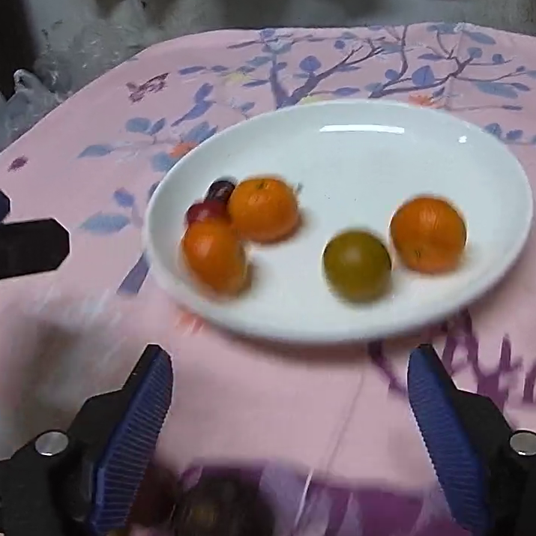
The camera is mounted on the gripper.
Drag the orange fruit at x=428, y=230 horizontally toward the nearest side edge of the frame. Which of its sides is at the back, left or right?

left

If the white plate at x=357, y=160 were pushed to the right in the image, would it end up nearer the photo's centre?

no

Is the white plate at x=357, y=160 closer to the image's right edge than to its left edge?

yes

